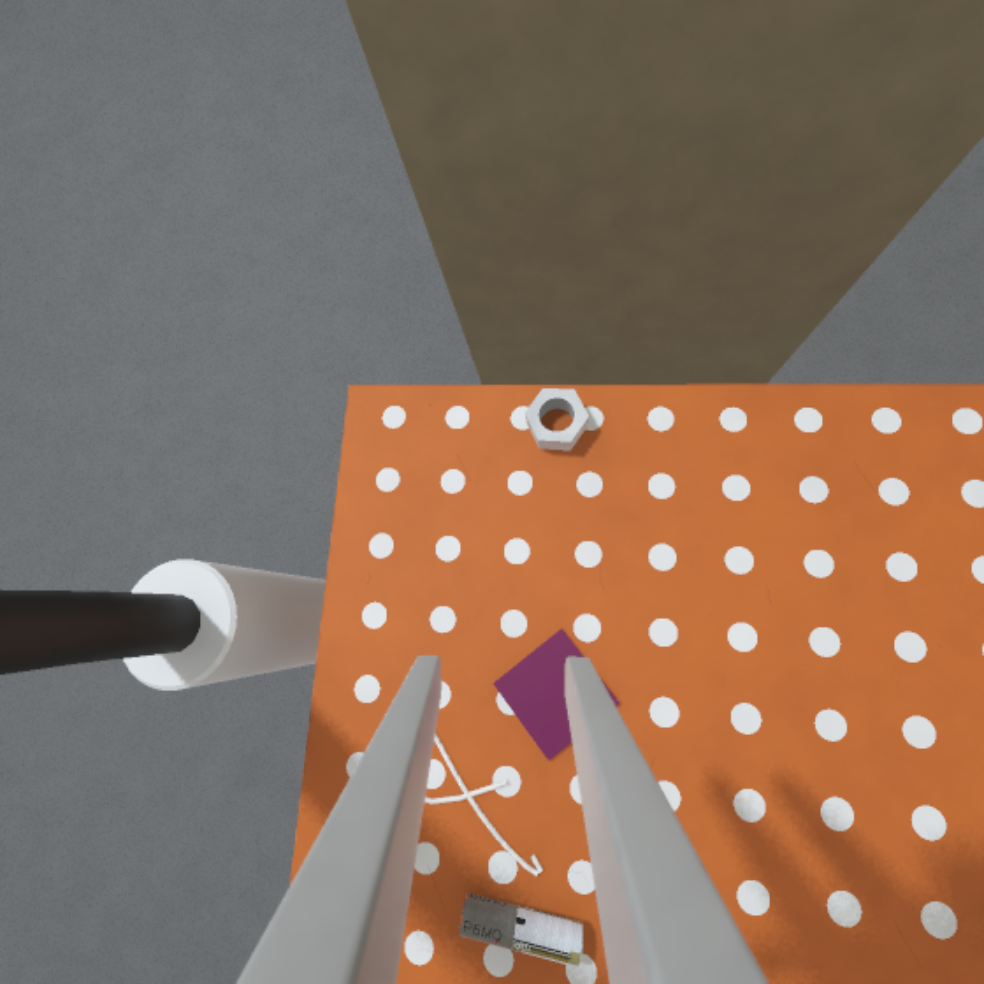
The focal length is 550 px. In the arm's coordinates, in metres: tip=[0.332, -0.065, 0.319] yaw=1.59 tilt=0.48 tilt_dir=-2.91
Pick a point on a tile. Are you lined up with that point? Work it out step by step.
Tile: pixel (543, 693)
Where the gripper would land: (541, 637)
Offset right in the image ≈ 0.001 m
Offset up in the image ≈ -0.035 m
Image right, in the arm's axes = (cos(yaw), sin(yaw)) = (cos(1.59), sin(1.59)) = (-0.019, 1.000)
Image up, in the arm's axes = (-sin(yaw), cos(yaw)) = (-1.000, -0.019)
Move = offset right * image right + offset up * image up = 0.001 * (-0.019, 1.000) + (-0.035) * (-1.000, -0.019) = (0.035, 0.002) m
Target = tip + move = (0.332, -0.065) + (0.035, 0.002) = (0.367, -0.063) m
Length of the move = sqrt(0.035^2 + 0.002^2) = 0.035 m
Lined up (within 0.02 m)? 0.035 >= 0.02, so no
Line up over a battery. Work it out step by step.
Battery: pixel (522, 930)
Where the gripper would land: (541, 637)
Offset right in the image ≈ -0.012 m
Offset up in the image ≈ -0.162 m
Image right, in the arm's axes = (cos(yaw), sin(yaw)) = (cos(1.59), sin(1.59)) = (-0.019, 1.000)
Image up, in the arm's axes = (-sin(yaw), cos(yaw)) = (-1.000, -0.019)
Move = offset right * image right + offset up * image up = -0.012 * (-0.019, 1.000) + (-0.162) * (-1.000, -0.019) = (0.162, -0.009) m
Target = tip + move = (0.332, -0.065) + (0.162, -0.009) = (0.494, -0.074) m
Length of the move = sqrt(0.162^2 + (-0.009)^2) = 0.162 m
Lined up to begin with (within 0.02 m)? 0.162 >= 0.02, so no
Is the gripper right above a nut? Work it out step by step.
Nut: pixel (557, 403)
Where the gripper would land: (541, 637)
Offset right in the image ≈ 0.014 m
Offset up in the image ≈ 0.162 m
Image right, in the arm's axes = (cos(yaw), sin(yaw)) = (cos(1.59), sin(1.59)) = (-0.019, 1.000)
Image up, in the arm's axes = (-sin(yaw), cos(yaw)) = (-1.000, -0.019)
Move = offset right * image right + offset up * image up = 0.014 * (-0.019, 1.000) + 0.162 * (-1.000, -0.019) = (-0.162, 0.011) m
Target = tip + move = (0.332, -0.065) + (-0.162, 0.011) = (0.170, -0.054) m
Length of the move = sqrt((-0.162)^2 + 0.011^2) = 0.162 m
Lined up (within 0.02 m)? 0.162 >= 0.02, so no
